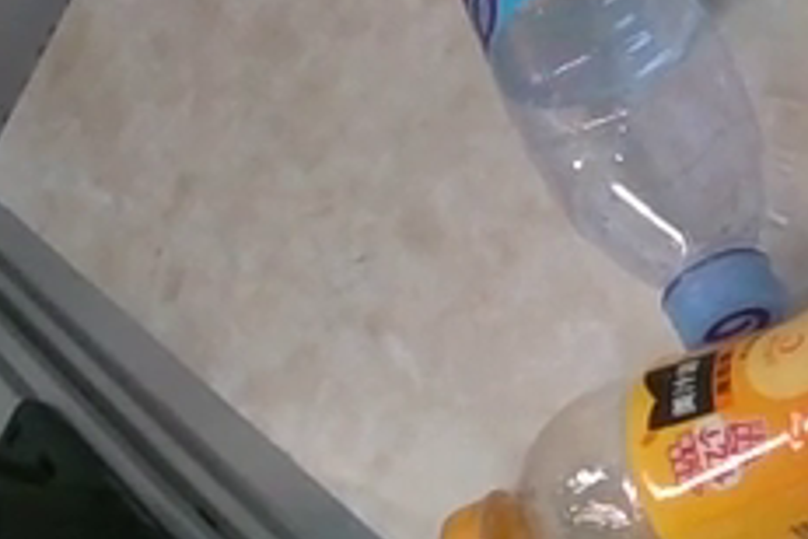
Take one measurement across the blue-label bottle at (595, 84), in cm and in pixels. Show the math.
Actual size ≈ 6.7 cm
Opposite edges: (514, 125), (715, 25)
Size in the image = √((715 - 514)² + (125 - 25)²) = 225 px
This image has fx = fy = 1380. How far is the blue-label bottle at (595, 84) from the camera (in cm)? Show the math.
Distance from the camera = focal length · actual size / size in the image = 1380 · 6.7 / 225 = 41.1 cm
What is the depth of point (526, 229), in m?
0.481
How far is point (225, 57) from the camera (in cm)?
63.0
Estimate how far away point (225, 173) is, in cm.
59.9
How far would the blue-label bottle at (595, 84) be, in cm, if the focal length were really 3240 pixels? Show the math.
Distance from the camera = focal length · actual size / size in the image = 3240 · 6.7 / 225 = 96.5 cm
